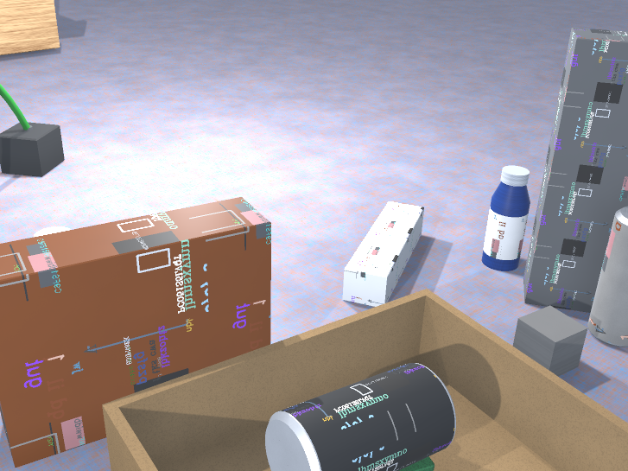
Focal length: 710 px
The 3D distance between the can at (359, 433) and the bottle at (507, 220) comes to 16.6 inches.
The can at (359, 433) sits 17.9 inches from the camera.
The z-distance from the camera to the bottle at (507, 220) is 31.6 inches.
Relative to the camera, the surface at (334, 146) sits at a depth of 46.9 inches.
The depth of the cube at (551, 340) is 24.9 inches.
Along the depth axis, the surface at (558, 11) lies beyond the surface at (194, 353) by 75.0 inches.
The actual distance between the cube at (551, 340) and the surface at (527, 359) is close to 3.6 inches.
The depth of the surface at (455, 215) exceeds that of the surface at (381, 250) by 7.0 inches.
